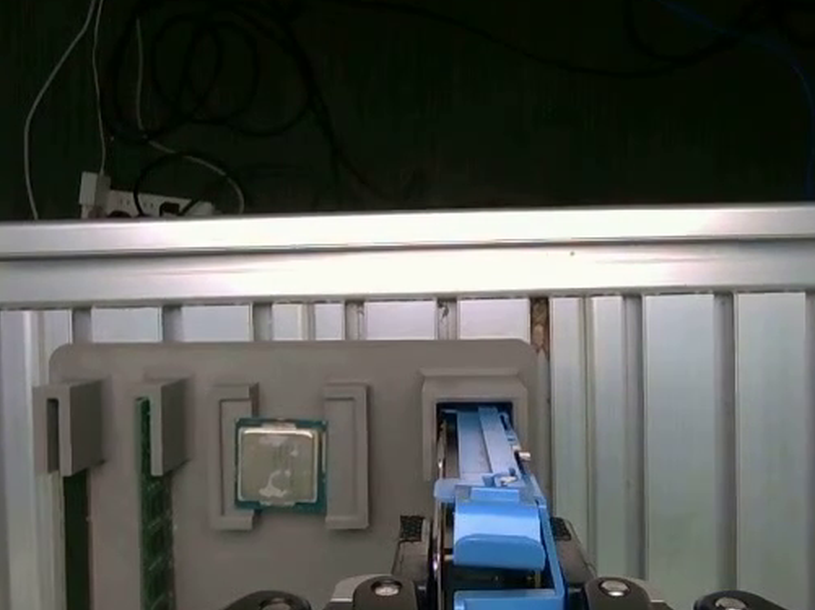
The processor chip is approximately 35 mm in width.
